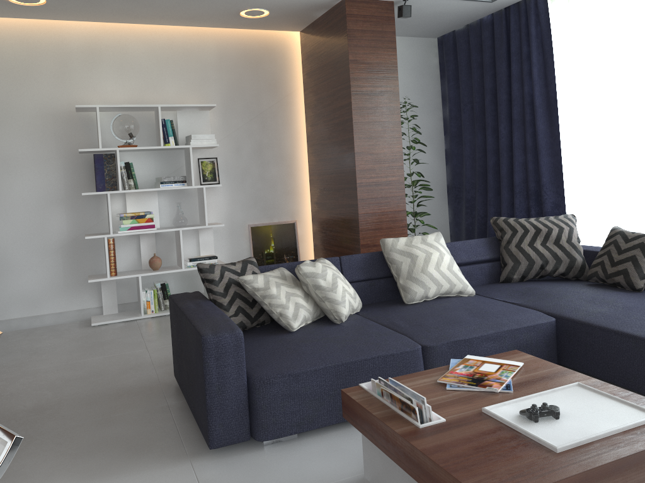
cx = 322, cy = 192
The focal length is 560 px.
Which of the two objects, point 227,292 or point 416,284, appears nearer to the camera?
point 227,292

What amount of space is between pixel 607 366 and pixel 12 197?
14.6 ft

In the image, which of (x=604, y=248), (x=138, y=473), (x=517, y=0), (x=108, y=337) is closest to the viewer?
(x=138, y=473)

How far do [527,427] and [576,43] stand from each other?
3.74 metres

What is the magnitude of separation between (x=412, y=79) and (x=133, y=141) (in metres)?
2.95

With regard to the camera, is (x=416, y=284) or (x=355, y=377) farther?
(x=416, y=284)

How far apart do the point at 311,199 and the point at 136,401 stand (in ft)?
9.56

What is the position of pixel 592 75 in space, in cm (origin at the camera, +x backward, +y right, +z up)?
(-439, 213, 92)

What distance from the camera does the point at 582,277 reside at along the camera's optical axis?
145 inches

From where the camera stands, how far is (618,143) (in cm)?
421

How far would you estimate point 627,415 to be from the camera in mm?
1637

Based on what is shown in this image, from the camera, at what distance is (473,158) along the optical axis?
18.7 feet

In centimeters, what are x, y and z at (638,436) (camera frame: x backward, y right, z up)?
(-152, 86, -67)

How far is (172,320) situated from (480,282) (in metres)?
2.04

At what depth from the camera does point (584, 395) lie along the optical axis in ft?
5.90

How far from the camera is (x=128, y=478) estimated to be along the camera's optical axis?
2.13 m

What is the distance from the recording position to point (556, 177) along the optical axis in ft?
15.5

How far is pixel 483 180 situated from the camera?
5.58 meters

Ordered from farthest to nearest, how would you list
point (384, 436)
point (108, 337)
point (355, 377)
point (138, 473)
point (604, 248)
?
1. point (108, 337)
2. point (604, 248)
3. point (355, 377)
4. point (138, 473)
5. point (384, 436)

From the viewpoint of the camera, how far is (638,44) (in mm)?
4022

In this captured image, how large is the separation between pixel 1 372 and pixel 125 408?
1.25m

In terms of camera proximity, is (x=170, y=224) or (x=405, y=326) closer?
(x=405, y=326)

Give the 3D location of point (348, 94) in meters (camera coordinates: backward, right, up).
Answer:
(-4.57, 0.21, 0.80)
